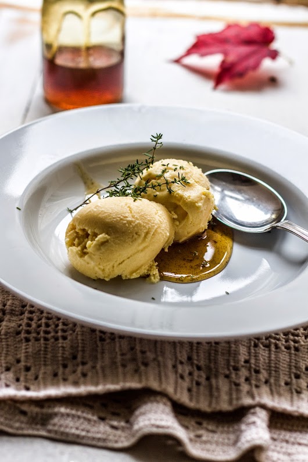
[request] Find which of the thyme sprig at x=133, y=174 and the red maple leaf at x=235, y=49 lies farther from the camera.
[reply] The red maple leaf
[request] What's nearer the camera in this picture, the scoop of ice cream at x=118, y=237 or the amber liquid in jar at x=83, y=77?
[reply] The scoop of ice cream
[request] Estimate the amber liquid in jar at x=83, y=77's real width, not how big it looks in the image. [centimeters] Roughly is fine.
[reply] About 7 centimeters
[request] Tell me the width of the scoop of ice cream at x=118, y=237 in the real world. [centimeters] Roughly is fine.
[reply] About 5 centimeters
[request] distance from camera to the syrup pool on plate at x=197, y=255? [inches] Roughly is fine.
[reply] About 22 inches
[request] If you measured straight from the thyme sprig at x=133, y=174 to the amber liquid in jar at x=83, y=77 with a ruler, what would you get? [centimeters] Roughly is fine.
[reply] About 17 centimeters
